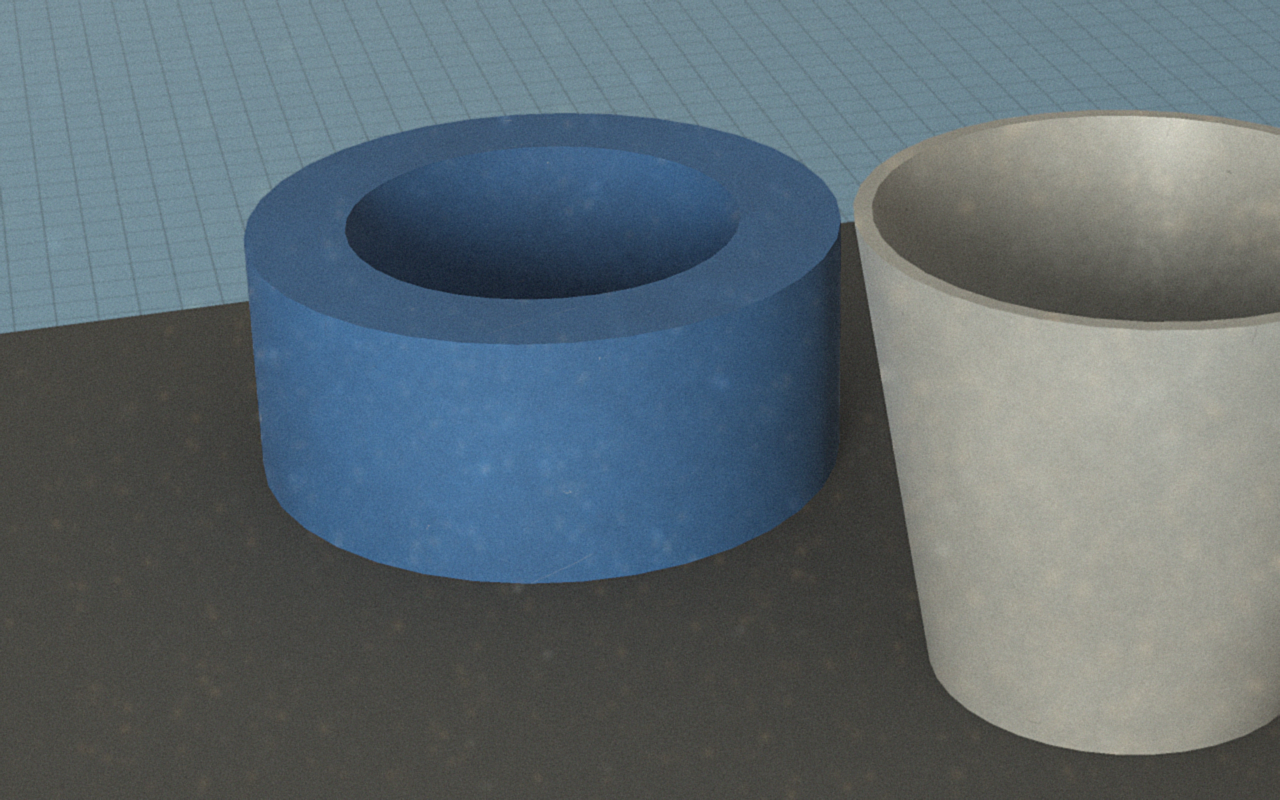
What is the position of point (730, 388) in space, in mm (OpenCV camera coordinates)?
(16, -2, 535)

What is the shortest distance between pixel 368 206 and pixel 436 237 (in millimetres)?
23

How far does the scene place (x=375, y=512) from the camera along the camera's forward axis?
54.3 centimetres

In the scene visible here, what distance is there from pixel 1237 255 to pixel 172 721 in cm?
20.0

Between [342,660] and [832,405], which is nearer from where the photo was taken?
[342,660]

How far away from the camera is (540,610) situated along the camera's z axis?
0.531m

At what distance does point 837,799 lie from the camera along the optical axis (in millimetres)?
475

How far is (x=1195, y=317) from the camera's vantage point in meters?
0.521

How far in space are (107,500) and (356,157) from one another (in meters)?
0.087

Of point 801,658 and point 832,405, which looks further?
point 832,405

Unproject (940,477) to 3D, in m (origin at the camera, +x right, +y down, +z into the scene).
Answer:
(0.048, 0.012, 0.473)

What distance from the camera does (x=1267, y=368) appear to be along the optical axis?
1.450 feet

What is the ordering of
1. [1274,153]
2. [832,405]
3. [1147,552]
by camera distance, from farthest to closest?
[832,405] → [1274,153] → [1147,552]

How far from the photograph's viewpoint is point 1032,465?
0.457m

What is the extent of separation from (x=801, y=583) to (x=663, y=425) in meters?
0.039

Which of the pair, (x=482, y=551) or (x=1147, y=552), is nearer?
(x=1147, y=552)

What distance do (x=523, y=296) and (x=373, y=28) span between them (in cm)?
223.0

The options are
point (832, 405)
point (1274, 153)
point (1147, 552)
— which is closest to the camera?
point (1147, 552)

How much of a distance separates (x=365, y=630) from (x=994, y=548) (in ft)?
0.393

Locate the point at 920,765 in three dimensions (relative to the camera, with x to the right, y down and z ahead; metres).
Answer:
(0.046, 0.060, 0.483)

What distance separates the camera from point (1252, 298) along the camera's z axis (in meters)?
0.514

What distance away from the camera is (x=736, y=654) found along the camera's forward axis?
0.516 m

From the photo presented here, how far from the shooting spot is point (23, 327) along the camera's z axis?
2215 mm
